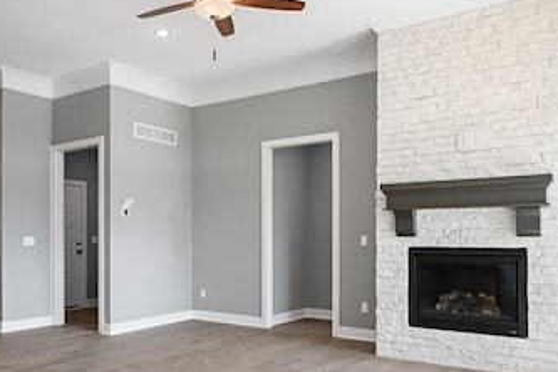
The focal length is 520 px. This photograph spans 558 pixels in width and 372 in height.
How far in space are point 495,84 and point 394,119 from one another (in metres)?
0.90

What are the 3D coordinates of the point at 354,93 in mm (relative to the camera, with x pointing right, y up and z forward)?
(835, 1072, 6397)

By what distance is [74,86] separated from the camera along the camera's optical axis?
657 centimetres

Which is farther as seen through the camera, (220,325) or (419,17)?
(220,325)

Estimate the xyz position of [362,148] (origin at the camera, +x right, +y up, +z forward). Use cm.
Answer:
(92, 42, 627)

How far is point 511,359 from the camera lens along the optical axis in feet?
15.7

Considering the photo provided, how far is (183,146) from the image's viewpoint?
7375 millimetres

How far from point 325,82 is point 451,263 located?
2669 millimetres

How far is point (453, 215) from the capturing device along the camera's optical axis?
5.15 m

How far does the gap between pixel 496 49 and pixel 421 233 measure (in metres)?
1.76

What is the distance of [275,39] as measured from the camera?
5748 mm

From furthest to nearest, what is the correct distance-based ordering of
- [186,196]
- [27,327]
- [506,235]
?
[186,196] > [27,327] > [506,235]

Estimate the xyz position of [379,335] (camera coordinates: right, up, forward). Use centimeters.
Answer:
(98, -152, 534)

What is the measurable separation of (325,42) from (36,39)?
313 centimetres

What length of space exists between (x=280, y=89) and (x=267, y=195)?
1.38 metres

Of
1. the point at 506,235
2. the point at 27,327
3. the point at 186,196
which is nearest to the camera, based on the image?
the point at 506,235

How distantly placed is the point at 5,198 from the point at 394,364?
495cm

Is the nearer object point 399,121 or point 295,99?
point 399,121

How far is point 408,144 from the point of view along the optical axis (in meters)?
5.38

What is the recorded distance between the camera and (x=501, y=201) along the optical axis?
4.85 meters

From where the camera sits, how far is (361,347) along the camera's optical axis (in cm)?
567

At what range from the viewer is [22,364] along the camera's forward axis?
446 cm
